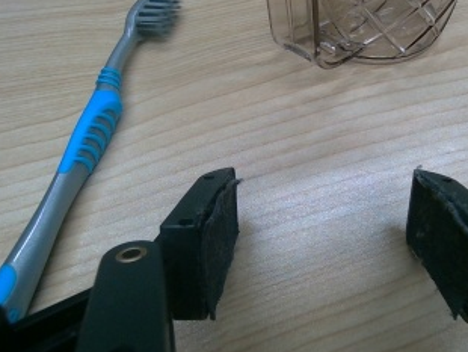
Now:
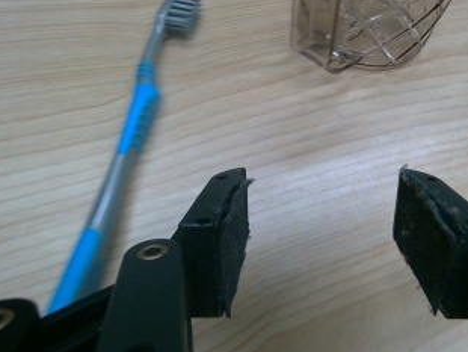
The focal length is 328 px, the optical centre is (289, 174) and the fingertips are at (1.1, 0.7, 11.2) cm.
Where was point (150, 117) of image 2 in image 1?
[103, 128]
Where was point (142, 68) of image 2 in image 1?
[103, 75]
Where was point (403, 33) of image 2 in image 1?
[412, 15]
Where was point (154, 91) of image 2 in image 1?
[114, 99]
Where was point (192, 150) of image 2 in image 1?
[155, 166]
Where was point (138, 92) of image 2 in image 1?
[93, 101]
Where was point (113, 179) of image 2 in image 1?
[50, 204]
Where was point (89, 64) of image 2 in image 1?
[55, 74]
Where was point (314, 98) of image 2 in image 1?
[306, 100]
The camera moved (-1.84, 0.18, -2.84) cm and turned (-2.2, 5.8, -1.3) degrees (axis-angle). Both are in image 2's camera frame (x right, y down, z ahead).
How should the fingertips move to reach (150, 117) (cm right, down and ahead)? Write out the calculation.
Same point in image 1: (103, 128)
Lens distortion: small
Without the rotation = (103, 128) rotated by (2.2, -5.8, 1.3) degrees = (56, 107)
Disparity in x = 56 - 150 = -94 px
Pixels from centre = 56 - 289 = -233 px
Depth = (focal length * move right - pixels from centre * move ahead) / disparity = (328 * (-1.84) - (-233) * (-2.84)) / (-94) = (-603.52 - 661.72) / (-94) = -1265.24 / (-94) = 13.5 cm
Right of the camera = (x - centre x) * depth / focal length = (150 - 289) * 13.5 / 328 = -5.7 cm
Down from the camera = (y - centre y) * depth / focal length = (117 - 174) * 13.5 / 328 = -2.3 cm
From the fingertips = (right, down, depth) - fingertips = (-5.7, -2.3, 13.5) - (1.1, 0.7, 11.2) = (-6.8, -3.0, 2.3) cm
Between the fingers? no
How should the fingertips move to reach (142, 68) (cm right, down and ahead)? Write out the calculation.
Same point in image 1: (103, 75)
Lens distortion: small
Without the rotation = (103, 75) rotated by (2.2, -5.8, 1.3) degrees = (56, 49)
Disparity in x = 56 - 142 = -86 px
Pixels from centre = 56 - 289 = -233 px
Depth = (focal length * move right - pixels from centre * move ahead) / disparity = (328 * (-1.84) - (-233) * (-2.84)) / (-86) = (-603.52 - 661.72) / (-86) = -1265.24 / (-86) = 14.7 cm
Right of the camera = (x - centre x) * depth / focal length = (142 - 289) * 14.7 / 328 = -6.6 cm
Down from the camera = (y - centre y) * depth / focal length = (68 - 174) * 14.7 / 328 = -4.8 cm
From the fingertips = (right, down, depth) - fingertips = (-6.6, -4.8, 14.7) - (1.1, 0.7, 11.2) = (-7.7, -5.5, 3.5) cm
Between the fingers? no
